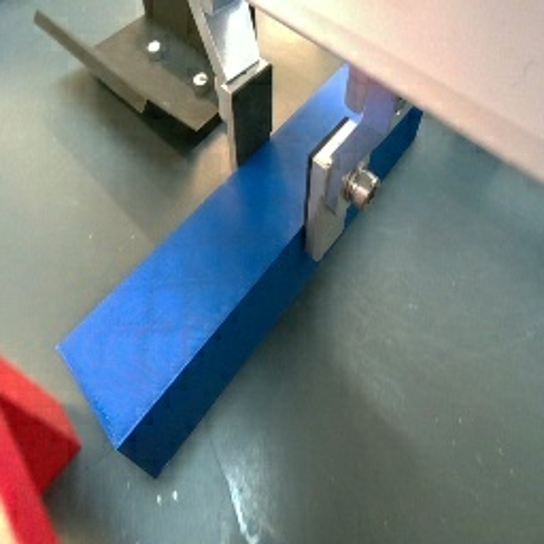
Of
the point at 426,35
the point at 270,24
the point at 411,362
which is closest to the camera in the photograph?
the point at 426,35

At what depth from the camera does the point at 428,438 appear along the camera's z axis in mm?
129

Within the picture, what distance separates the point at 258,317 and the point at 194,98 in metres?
0.138

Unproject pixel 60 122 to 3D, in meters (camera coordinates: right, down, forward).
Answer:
(-0.140, -0.076, 0.223)

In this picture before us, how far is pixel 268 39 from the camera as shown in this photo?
258 millimetres

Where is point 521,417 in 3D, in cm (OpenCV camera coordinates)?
(10.2, 4.4, 13.1)

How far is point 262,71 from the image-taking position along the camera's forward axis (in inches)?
5.12

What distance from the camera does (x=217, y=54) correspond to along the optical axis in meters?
0.120

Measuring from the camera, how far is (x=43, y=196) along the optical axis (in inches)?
7.63

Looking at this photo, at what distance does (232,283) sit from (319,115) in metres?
0.079

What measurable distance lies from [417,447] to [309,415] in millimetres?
43

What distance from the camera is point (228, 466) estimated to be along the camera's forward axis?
0.419 feet

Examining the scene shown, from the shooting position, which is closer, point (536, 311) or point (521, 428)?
point (521, 428)

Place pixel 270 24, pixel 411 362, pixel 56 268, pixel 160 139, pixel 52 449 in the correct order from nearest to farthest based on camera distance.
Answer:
pixel 52 449 → pixel 411 362 → pixel 56 268 → pixel 160 139 → pixel 270 24

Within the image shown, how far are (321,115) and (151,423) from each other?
123mm

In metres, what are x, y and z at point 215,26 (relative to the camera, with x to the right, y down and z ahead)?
(-0.018, -0.065, 0.117)

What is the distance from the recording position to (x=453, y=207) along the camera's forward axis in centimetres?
17.9

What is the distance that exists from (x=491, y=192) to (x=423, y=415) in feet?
0.364

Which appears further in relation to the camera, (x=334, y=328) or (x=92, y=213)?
(x=92, y=213)

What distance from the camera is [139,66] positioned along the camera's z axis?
0.778 ft

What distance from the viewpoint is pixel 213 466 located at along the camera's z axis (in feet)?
0.420

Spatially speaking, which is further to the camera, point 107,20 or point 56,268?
point 107,20

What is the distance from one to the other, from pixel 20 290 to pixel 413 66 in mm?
188
